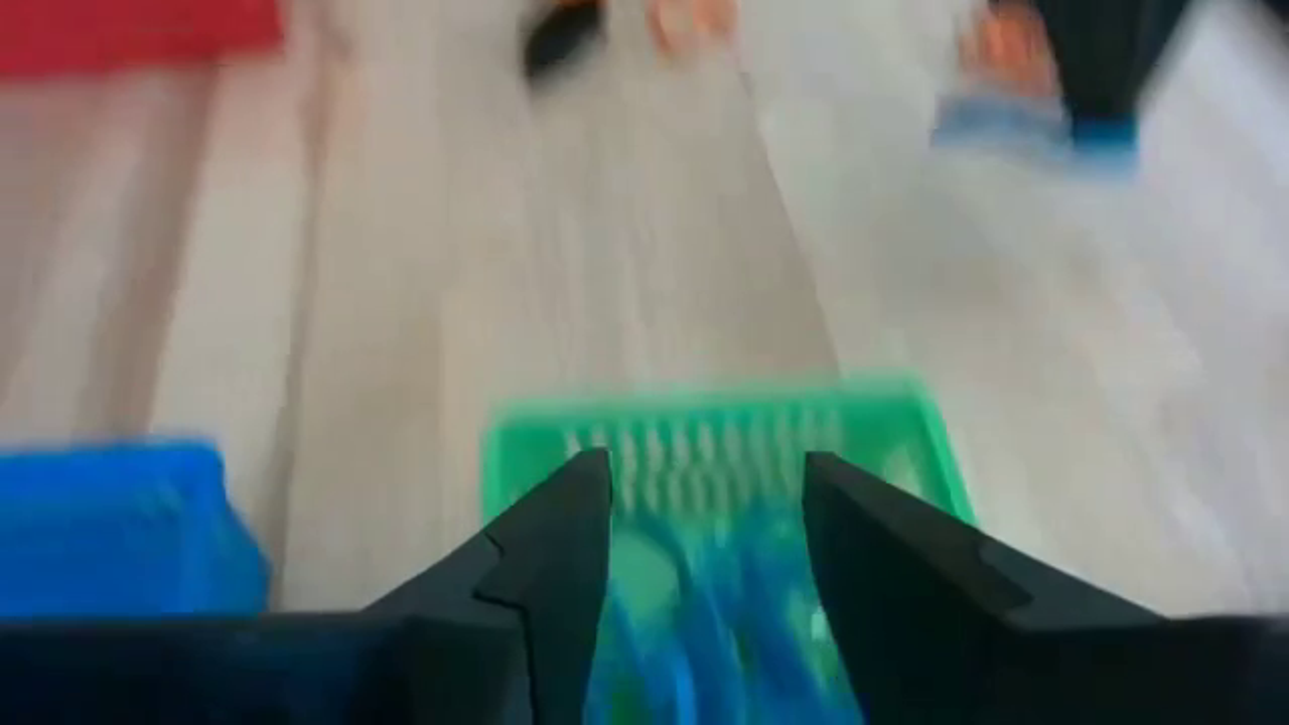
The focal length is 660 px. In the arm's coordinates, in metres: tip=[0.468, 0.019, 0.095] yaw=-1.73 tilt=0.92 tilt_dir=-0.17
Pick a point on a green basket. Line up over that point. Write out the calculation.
Green basket: pixel (705, 446)
Going straight down, the gripper lands at: (682, 600)
Error right in the picture ~ 0.005 m
Error up in the picture ~ 0.032 m
Picture right, in the arm's axes = (cos(yaw), sin(yaw)) = (cos(-1.73), sin(-1.73)) = (-0.159, -0.987)
Picture up, in the arm's axes = (-sin(yaw), cos(yaw)) = (0.987, -0.159)
Move = error right * picture right + error up * picture up = 0.005 * (-0.159, -0.987) + 0.032 * (0.987, -0.159) = (0.031, -0.010) m
Goal = tip + move = (0.468, 0.019) + (0.031, -0.010) = (0.499, 0.009) m
Distance to move = sqrt(0.031**2 + (-0.010)**2) = 0.033 m
Lined up to begin with (within 0.02 m)? 0.033 >= 0.02, so no
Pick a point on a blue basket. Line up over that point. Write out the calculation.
Blue basket: pixel (127, 544)
Going straight down, the gripper lands at: (682, 600)
Error right in the picture ~ -0.155 m
Error up in the picture ~ 0.011 m
Picture right, in the arm's axes = (cos(yaw), sin(yaw)) = (cos(-1.73), sin(-1.73)) = (-0.159, -0.987)
Picture up, in the arm's axes = (-sin(yaw), cos(yaw)) = (0.987, -0.159)
Move = error right * picture right + error up * picture up = -0.155 * (-0.159, -0.987) + 0.011 * (0.987, -0.159) = (0.036, 0.151) m
Goal = tip + move = (0.468, 0.019) + (0.036, 0.151) = (0.504, 0.170) m
Distance to move = sqrt(0.036**2 + 0.151**2) = 0.155 m
Lined up to begin with (within 0.02 m)? 0.155 >= 0.02, so no
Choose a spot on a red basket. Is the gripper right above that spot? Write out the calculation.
Red basket: pixel (65, 37)
Going straight down, the gripper lands at: (682, 600)
Error right in the picture ~ -0.256 m
Error up in the picture ~ 0.218 m
Picture right, in the arm's axes = (cos(yaw), sin(yaw)) = (cos(-1.73), sin(-1.73)) = (-0.159, -0.987)
Picture up, in the arm's axes = (-sin(yaw), cos(yaw)) = (0.987, -0.159)
Move = error right * picture right + error up * picture up = -0.256 * (-0.159, -0.987) + 0.218 * (0.987, -0.159) = (0.256, 0.218) m
Goal = tip + move = (0.468, 0.019) + (0.256, 0.218) = (0.724, 0.237) m
Distance to move = sqrt(0.256**2 + 0.218**2) = 0.336 m
Lined up (within 0.02 m)? 0.336 >= 0.02, so no
